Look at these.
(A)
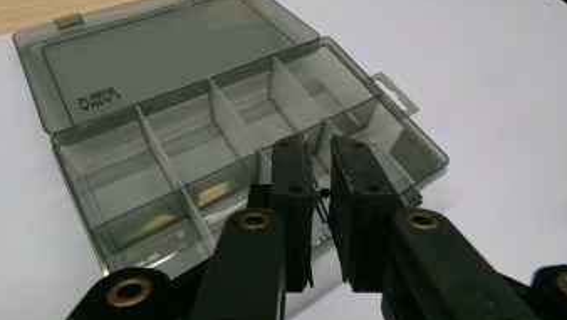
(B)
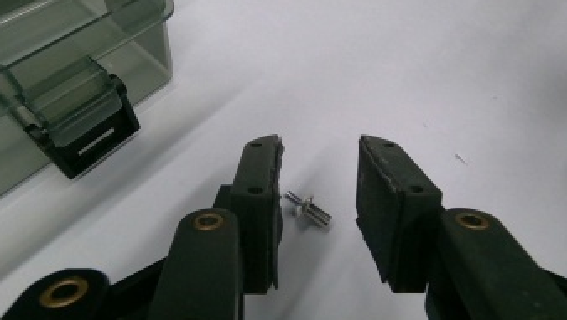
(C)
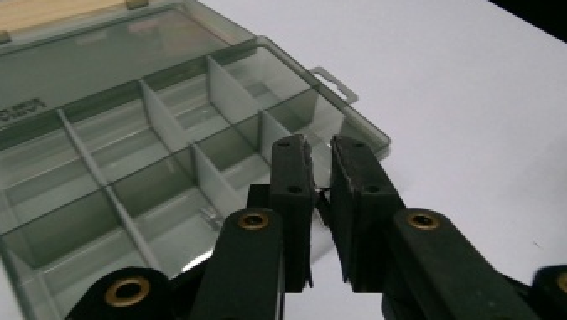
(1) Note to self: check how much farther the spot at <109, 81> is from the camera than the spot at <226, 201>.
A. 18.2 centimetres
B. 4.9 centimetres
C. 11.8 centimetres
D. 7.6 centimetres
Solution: D
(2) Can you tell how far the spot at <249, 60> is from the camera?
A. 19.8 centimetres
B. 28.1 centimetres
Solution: B
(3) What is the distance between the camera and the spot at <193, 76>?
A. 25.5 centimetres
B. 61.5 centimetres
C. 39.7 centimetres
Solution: A
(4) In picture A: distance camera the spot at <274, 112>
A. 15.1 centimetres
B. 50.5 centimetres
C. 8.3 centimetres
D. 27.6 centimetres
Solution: D
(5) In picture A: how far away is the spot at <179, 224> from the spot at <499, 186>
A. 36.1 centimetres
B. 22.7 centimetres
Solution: B
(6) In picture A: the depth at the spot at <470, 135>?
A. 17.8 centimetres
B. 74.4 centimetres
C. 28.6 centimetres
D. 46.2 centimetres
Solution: C
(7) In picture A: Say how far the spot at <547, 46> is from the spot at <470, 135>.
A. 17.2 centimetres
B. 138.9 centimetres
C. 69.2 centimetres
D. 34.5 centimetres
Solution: A
